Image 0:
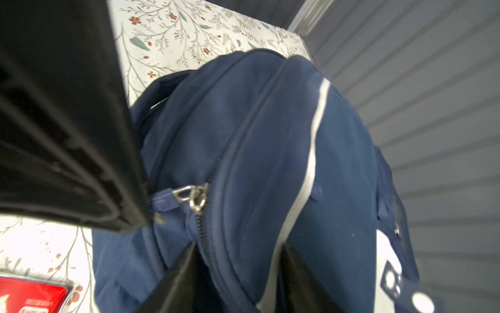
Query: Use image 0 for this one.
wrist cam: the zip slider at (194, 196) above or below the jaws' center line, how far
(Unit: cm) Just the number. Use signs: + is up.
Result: 3.1
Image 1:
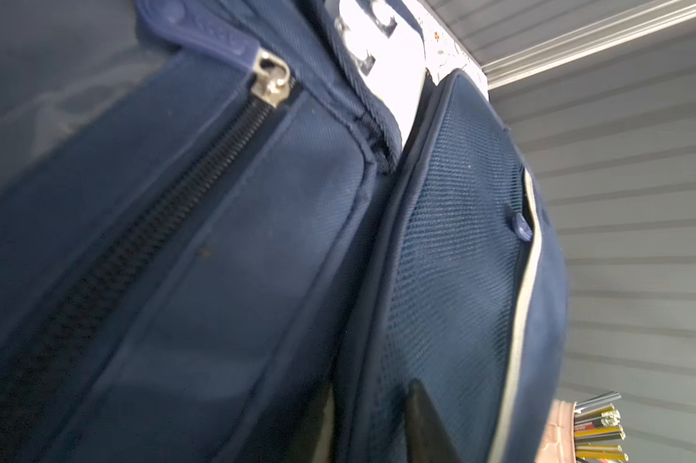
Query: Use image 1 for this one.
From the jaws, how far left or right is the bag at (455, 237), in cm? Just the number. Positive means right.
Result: 3.9
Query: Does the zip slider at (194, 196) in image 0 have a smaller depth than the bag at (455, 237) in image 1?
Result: yes
